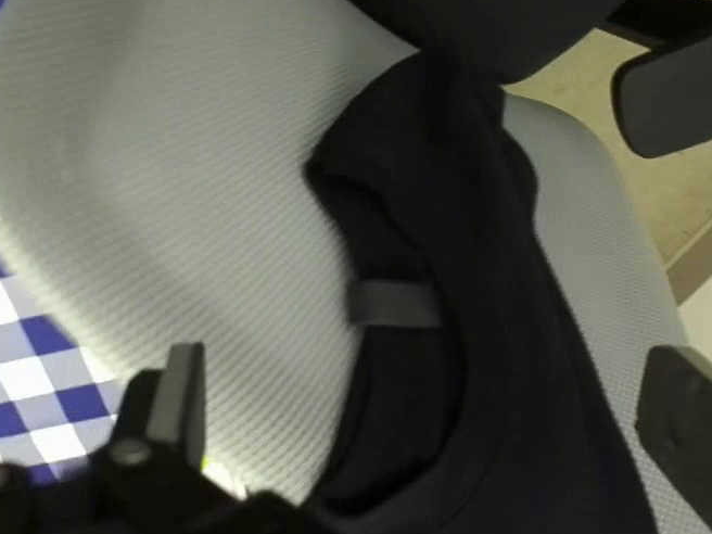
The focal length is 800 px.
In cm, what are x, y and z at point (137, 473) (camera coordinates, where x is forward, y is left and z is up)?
(10.8, 3.1, -2.9)

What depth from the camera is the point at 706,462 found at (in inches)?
5.70

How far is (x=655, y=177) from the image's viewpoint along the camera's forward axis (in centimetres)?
180.4

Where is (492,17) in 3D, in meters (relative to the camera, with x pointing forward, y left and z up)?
(0.803, -0.131, 0.244)

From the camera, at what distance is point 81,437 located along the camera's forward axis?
76.9cm

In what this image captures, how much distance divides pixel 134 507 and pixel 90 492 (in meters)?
0.011

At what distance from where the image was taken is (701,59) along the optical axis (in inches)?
29.31

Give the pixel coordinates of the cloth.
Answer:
[520, 325]

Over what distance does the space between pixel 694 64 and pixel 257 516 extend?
753mm

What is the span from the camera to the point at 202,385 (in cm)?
14.5

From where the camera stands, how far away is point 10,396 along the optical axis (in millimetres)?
725

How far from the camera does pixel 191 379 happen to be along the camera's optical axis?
0.452 feet

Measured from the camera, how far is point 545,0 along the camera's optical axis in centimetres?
81.0
